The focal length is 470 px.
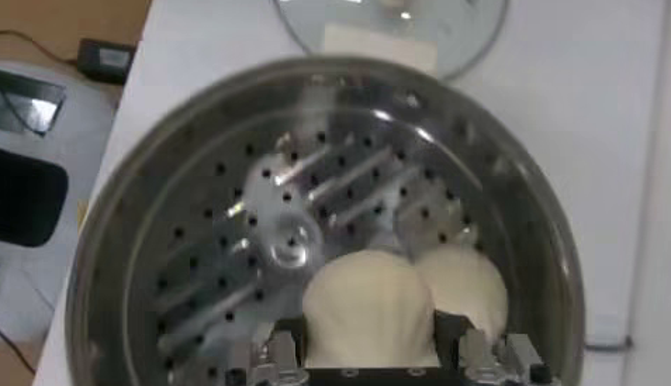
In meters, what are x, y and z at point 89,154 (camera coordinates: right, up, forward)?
(-0.508, 0.079, 0.976)

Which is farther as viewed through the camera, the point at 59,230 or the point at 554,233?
the point at 59,230

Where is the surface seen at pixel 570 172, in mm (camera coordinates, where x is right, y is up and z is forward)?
(268, 23, 519)

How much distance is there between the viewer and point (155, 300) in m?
0.320

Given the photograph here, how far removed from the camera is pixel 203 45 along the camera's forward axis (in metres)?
0.521

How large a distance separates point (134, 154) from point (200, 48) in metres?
0.291

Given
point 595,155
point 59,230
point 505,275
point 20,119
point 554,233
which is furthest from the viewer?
point 20,119

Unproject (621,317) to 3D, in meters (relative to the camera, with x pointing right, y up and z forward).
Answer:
(0.315, -0.137, 0.491)

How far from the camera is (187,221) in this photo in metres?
0.333

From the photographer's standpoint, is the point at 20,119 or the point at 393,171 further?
the point at 20,119

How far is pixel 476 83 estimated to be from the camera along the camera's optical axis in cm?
53.0

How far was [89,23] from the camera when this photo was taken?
1.302 meters

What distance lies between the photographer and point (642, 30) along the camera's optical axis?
1.844 feet

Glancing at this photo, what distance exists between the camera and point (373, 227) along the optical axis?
345mm

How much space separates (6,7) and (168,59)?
3.621 ft

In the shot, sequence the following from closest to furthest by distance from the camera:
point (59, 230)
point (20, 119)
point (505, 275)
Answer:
point (505, 275) < point (59, 230) < point (20, 119)

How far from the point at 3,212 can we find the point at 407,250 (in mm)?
860

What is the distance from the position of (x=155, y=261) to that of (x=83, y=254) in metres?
0.072

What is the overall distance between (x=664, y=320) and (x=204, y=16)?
612 mm

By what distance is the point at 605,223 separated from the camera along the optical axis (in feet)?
1.675

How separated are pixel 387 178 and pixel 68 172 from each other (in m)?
0.846

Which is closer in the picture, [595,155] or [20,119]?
[595,155]

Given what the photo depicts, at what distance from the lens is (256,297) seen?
0.328 m
